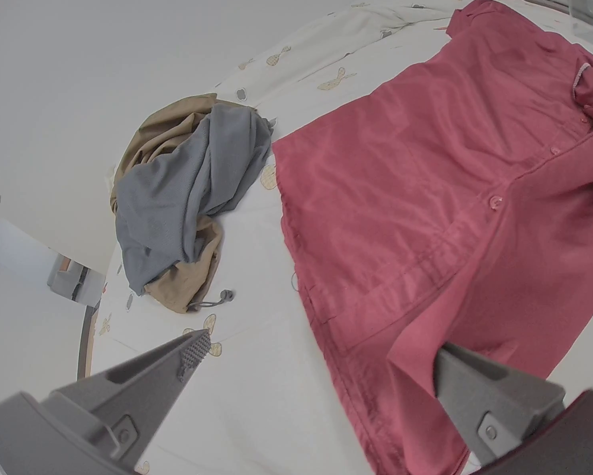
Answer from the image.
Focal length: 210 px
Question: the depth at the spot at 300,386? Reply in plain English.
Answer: Maybe 13.9cm.

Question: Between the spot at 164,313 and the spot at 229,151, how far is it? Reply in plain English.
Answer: Just about 26.2cm.

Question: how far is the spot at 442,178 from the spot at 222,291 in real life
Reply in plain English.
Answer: I'd say 24.4cm.

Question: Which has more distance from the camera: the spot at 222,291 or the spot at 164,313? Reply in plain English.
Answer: The more distant is the spot at 164,313.

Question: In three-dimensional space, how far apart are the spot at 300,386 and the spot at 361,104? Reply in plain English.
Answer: Somewhere around 32.1cm.

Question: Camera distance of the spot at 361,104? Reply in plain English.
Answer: Looks like 23.9cm.

